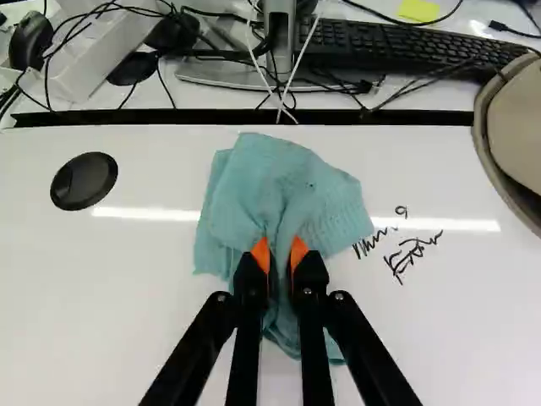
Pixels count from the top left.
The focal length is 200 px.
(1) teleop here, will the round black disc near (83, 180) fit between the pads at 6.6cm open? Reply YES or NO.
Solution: NO.
